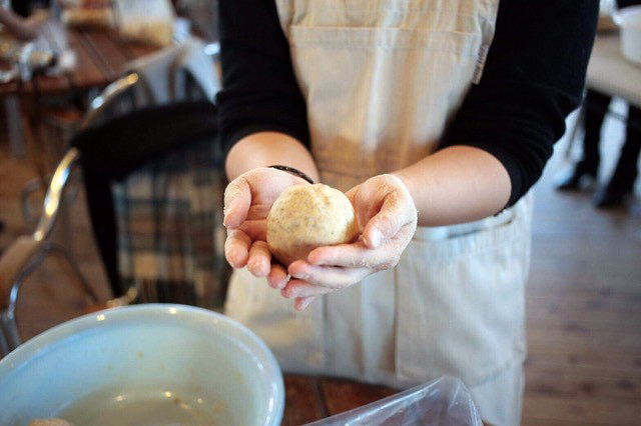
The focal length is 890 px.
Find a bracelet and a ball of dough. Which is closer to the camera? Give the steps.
Bracelet: at (292, 172), depth ≈ 101.4 cm
Ball of dough: at (308, 221), depth ≈ 90.1 cm
Comparison: 90.1 < 101.4
Closer: ball of dough
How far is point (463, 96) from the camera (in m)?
1.078
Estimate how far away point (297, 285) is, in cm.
84.4
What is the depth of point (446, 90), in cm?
105.9
